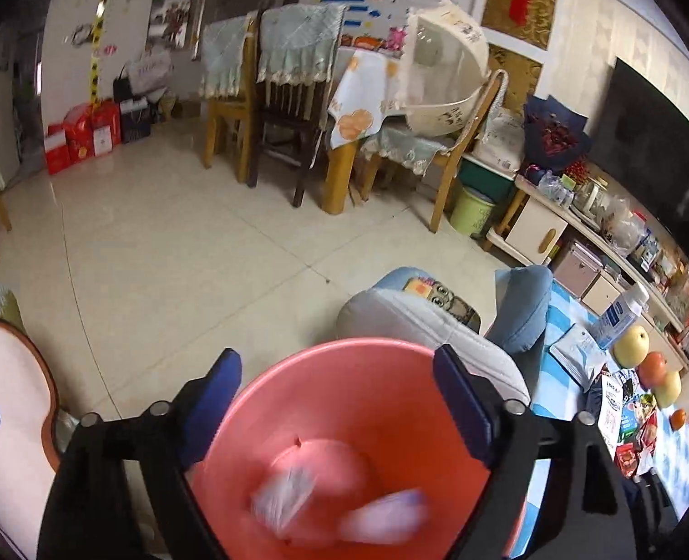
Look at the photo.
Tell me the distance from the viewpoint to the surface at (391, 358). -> 19.3 cm
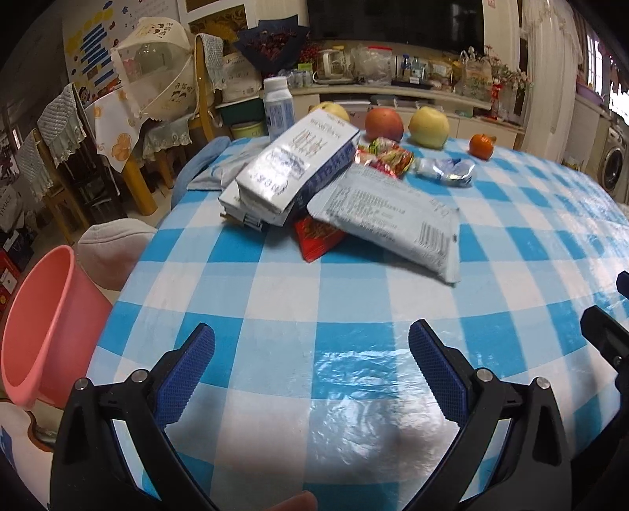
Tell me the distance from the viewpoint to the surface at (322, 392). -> 13.2 cm
